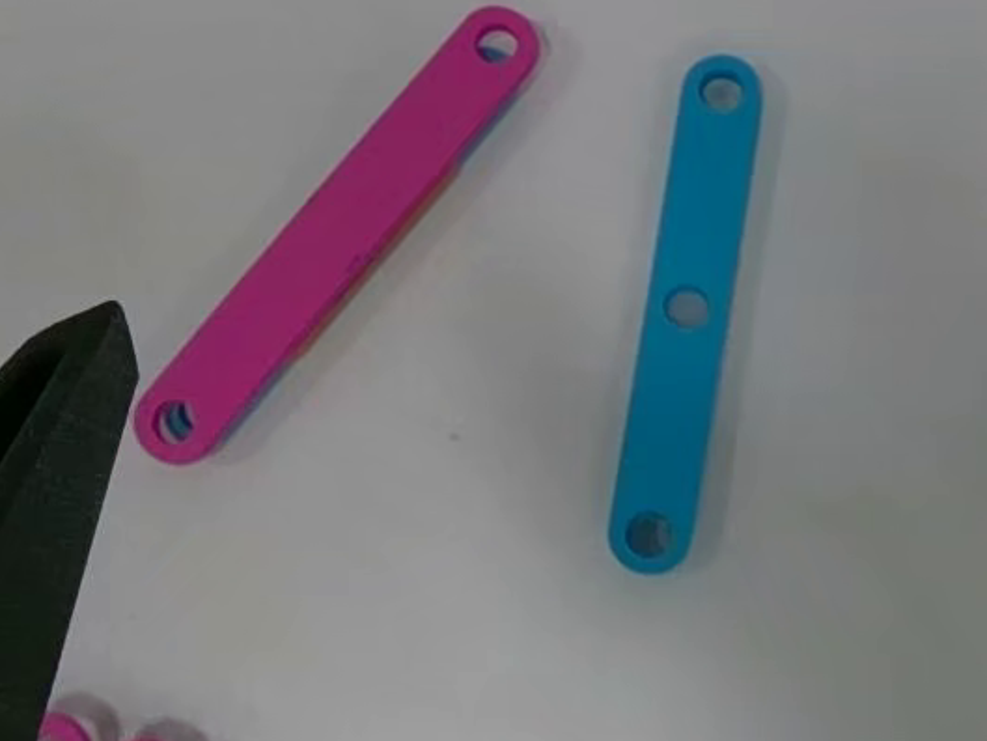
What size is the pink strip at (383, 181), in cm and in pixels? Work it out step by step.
True size ≈ 13.0 cm
Opposite edges: (152, 454), (524, 16)
Size in the image = √((524 - 152)² + (454 - 16)²) = 575 px
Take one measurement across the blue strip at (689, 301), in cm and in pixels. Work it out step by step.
True size ≈ 11.6 cm
Opposite edges: (644, 572), (730, 57)
Size in the image = √((730 - 644)² + (572 - 57)²) = 522 px
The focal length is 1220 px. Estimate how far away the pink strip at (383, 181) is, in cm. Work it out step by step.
Distance = focal length · true size / size in the image = 1220 · 13.0 / 575 = 27.6 cm
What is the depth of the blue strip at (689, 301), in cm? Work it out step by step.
Distance = focal length · true size / size in the image = 1220 · 11.6 / 522 = 27.1 cm
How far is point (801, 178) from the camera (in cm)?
27.4
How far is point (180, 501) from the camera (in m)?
0.277
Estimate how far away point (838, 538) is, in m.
0.259
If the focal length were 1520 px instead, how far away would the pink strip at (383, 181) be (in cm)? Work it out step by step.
Distance = focal length · true size / size in the image = 1520 · 13.0 / 575 = 34.4 cm
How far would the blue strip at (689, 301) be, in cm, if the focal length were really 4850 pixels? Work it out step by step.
Distance = focal length · true size / size in the image = 4850 · 11.6 / 522 = 107.8 cm
